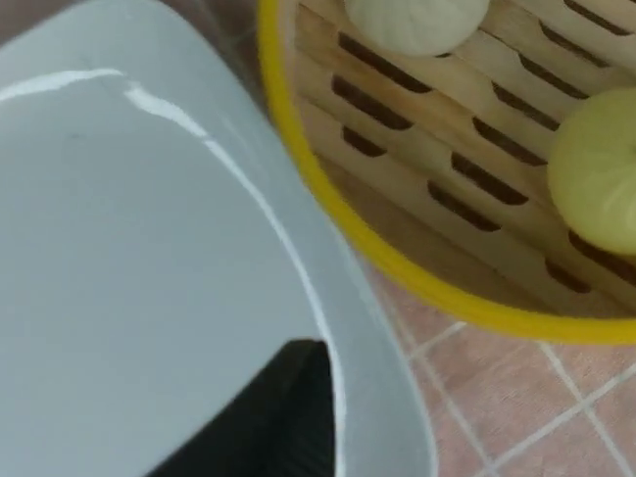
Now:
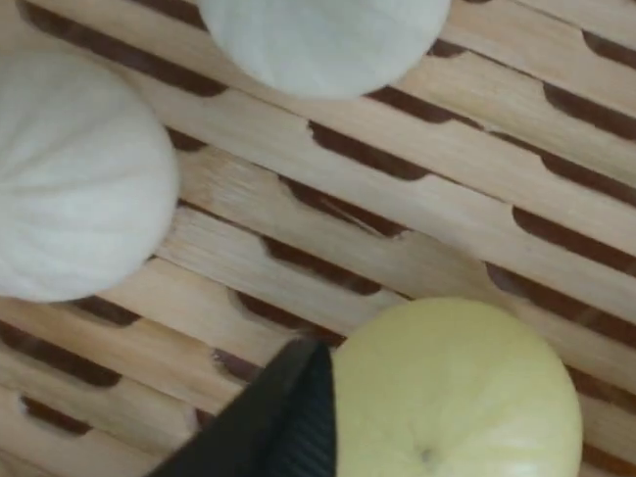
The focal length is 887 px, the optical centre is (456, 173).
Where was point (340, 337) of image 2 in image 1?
[556, 122]
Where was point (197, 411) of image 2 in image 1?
[454, 153]
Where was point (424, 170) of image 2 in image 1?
[630, 31]
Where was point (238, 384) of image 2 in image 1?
[490, 140]
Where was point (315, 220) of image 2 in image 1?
[556, 51]
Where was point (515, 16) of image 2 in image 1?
out of view
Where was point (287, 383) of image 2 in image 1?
on the gripper
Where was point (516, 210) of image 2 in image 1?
out of view
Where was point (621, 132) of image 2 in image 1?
out of view
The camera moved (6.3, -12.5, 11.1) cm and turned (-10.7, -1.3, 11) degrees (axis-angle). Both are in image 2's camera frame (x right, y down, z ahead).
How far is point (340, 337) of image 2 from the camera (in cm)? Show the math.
Same point in image 1: (556, 122)
Lens distortion: small
Without the rotation = (556, 122) rotated by (10.7, 1.3, -11) degrees = (552, -68)
Parallax in y = -68 - 337 = -405 px
Pixels from centre = -68 - 173 = -241 px
Depth = (focal length × move down - pixels from centre × move ahead) / parallax = (887 × (-12.5) - (-241) × 11.1) / (-405) = (-11087.5 - (-2675.1)) / (-405) = -8412.4 / (-405) = 20.8 cm
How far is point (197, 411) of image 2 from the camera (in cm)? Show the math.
Same point in image 1: (454, 153)
Lens distortion: small
Without the rotation = (454, 153) rotated by (10.7, 1.3, -11) degrees = (454, -16)
Parallax in y = -16 - 411 = -427 px
Pixels from centre = -16 - 173 = -189 px
Depth = (focal length × move down - pixels from centre × move ahead) / parallax = (887 × (-12.5) - (-189) × 11.1) / (-427) = (-11087.5 - (-2097.9)) / (-427) = -8989.6 / (-427) = 21.1 cm
